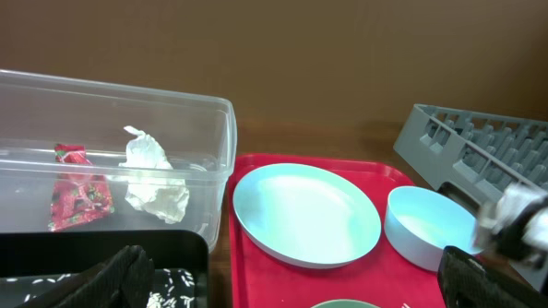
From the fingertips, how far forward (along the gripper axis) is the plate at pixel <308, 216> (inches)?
Around 9 in to go.

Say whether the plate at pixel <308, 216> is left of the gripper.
no

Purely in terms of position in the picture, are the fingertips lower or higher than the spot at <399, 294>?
The fingertips are higher in the picture.

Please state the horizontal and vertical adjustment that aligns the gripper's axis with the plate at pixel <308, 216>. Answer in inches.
Move 1 in to the right and 7 in down.

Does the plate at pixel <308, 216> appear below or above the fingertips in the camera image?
The plate at pixel <308, 216> appears above the fingertips in the camera image.

